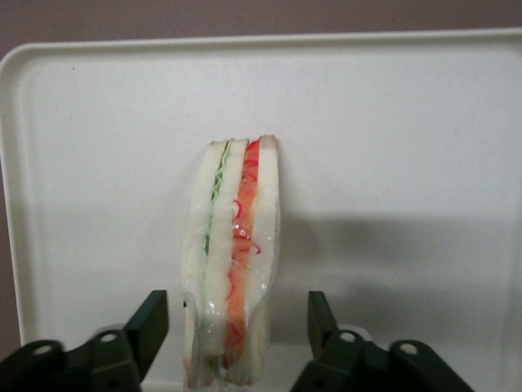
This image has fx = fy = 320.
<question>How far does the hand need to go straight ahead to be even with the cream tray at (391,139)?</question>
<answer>Measured along the approach axis, the fingertips are short of the cream tray at (391,139) by 6.3 cm.</answer>
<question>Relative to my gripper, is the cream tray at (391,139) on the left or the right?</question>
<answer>With respect to the fingers, the cream tray at (391,139) is located on the right.</answer>
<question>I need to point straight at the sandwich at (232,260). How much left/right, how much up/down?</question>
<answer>To point right at the sandwich at (232,260), I need to shift 0.3 cm left and 2.4 cm up.</answer>
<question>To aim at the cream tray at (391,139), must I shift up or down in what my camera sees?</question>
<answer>Per the wrist feed, pointing the jaws at the cream tray at (391,139) needs a move up.</answer>
